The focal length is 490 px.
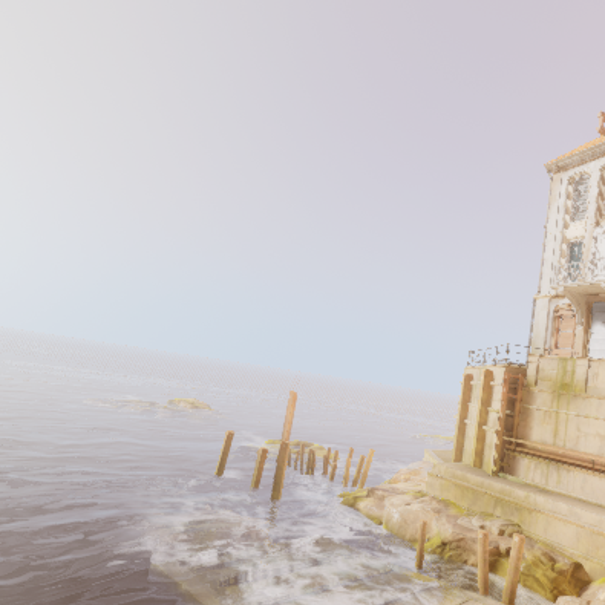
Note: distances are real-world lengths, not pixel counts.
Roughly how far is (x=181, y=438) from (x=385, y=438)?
29308 mm

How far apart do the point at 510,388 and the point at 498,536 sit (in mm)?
6867

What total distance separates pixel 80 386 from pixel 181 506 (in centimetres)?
5837

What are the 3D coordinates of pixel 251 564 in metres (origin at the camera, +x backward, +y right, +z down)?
(-16.11, -1.53, 8.56)

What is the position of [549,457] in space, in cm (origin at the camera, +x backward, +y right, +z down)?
(-1925, 1049, 661)

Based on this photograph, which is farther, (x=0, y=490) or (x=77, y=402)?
(x=77, y=402)

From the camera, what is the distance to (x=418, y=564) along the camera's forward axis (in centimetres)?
1655

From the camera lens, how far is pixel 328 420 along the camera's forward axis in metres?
77.1

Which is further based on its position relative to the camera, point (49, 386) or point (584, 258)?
point (49, 386)

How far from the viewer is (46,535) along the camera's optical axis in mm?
19038

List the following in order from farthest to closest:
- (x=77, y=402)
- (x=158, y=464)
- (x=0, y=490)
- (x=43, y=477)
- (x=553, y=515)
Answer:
(x=77, y=402)
(x=158, y=464)
(x=43, y=477)
(x=0, y=490)
(x=553, y=515)

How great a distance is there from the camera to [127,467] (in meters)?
30.6

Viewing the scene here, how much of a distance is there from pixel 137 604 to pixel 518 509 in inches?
531

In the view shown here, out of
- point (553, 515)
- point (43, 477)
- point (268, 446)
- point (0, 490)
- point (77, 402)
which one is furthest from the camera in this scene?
point (77, 402)

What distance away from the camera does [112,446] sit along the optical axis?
36.3 m

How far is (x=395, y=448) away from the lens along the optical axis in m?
55.0

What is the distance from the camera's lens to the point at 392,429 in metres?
76.5

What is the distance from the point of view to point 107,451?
3462cm

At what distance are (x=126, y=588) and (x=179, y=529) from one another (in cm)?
420

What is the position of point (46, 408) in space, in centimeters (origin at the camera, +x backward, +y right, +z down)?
(-5066, -2374, 1024)

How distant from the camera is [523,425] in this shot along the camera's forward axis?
818 inches

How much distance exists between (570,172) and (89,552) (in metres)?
29.8

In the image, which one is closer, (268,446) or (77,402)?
(268,446)
